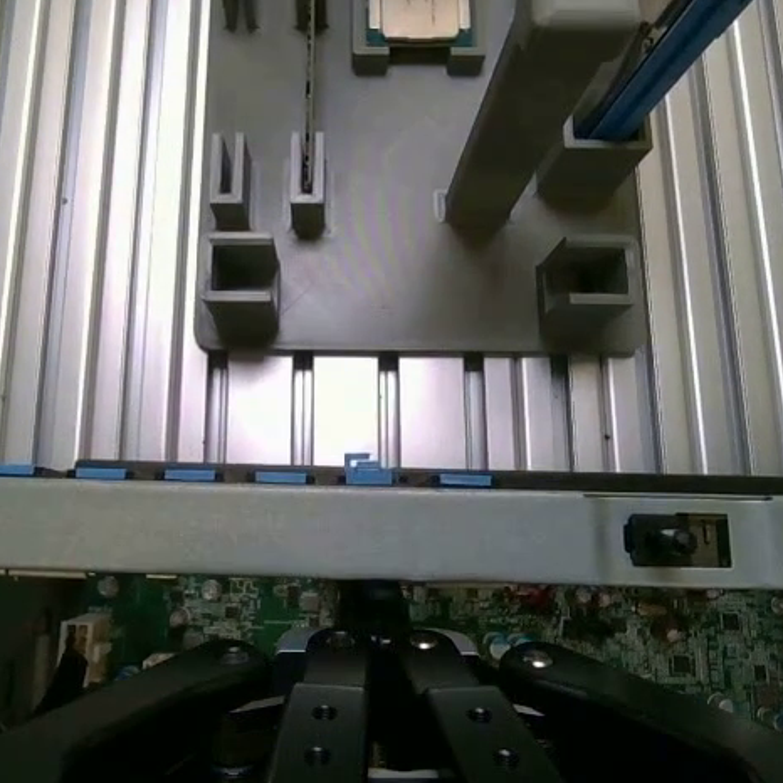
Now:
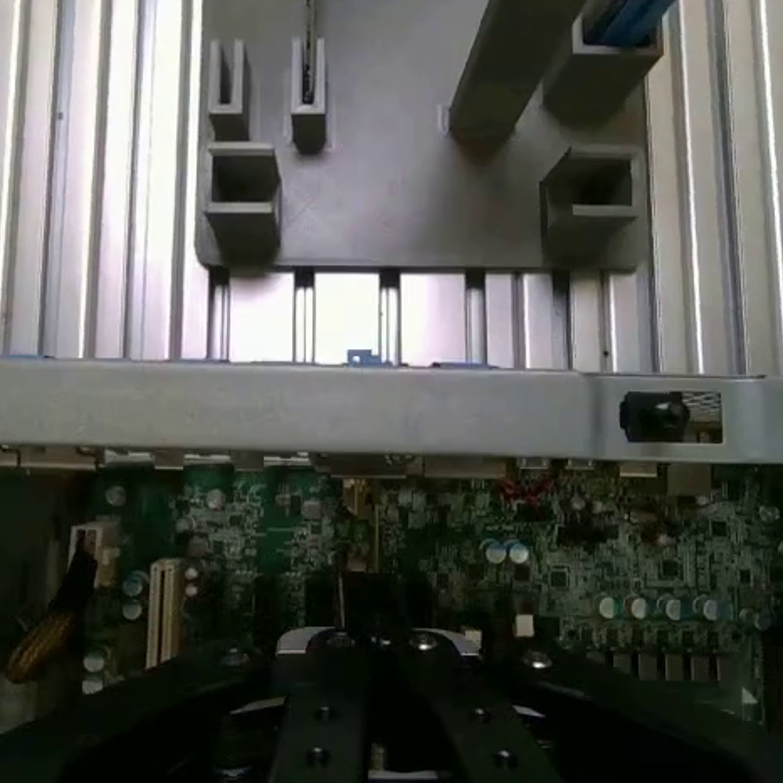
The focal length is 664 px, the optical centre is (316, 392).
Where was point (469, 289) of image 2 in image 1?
[468, 372]
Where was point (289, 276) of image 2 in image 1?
[288, 359]
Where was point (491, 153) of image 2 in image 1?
[487, 239]
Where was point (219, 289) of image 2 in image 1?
[217, 372]
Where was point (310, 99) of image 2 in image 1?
[308, 189]
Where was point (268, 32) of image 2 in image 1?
[268, 124]
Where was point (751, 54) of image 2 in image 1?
[737, 145]
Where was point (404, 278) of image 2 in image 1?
[402, 361]
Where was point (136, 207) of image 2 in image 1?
[137, 291]
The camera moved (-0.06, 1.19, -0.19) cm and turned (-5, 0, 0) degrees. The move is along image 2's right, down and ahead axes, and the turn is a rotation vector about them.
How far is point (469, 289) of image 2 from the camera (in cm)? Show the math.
Match in image 1: (468, 372)
Lens distortion: small
With the camera's turn undone = (468, 372) rotated by (5, 0, 0) degrees = (469, 314)
Shift in y = 314 − 289 = 25 px
Pixels from centre = 314 − 392 = -78 px
Depth = (focal length × move down − pixels from centre × move ahead) ÷ shift = (664 × 1.19 − (-78) × (-0.19)) ÷ 25 = (790.16 − 14.82) ÷ 25 = 775.34 ÷ 25 = 31.0 cm
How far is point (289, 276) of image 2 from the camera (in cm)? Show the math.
Match in image 1: (288, 359)
Lens distortion: small
With the camera's turn undone = (288, 359) rotated by (5, 0, 0) degrees = (288, 301)
Shift in y = 301 − 276 = 25 px
Pixels from centre = 301 − 392 = -91 px
Depth = (focal length × move down − pixels from centre × move ahead) ÷ shift = (664 × 1.19 − (-91) × (-0.19)) ÷ 25 = (790.16 − 17.29) ÷ 25 = 772.87 ÷ 25 = 30.9 cm
